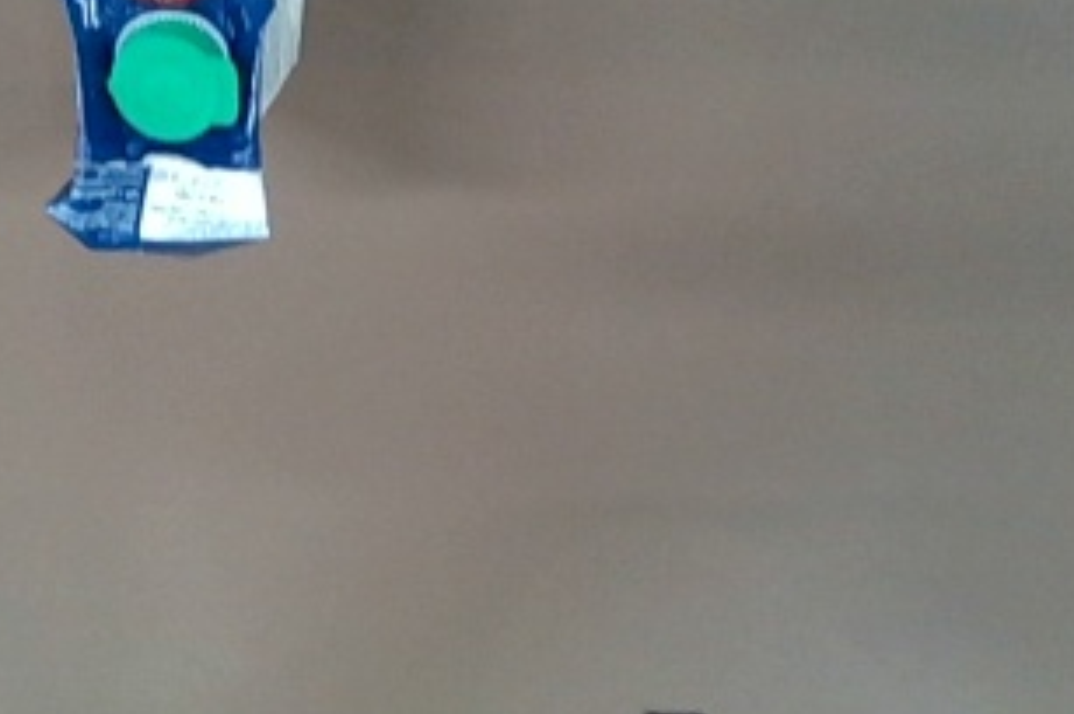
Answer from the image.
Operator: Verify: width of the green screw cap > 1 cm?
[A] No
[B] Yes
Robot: B
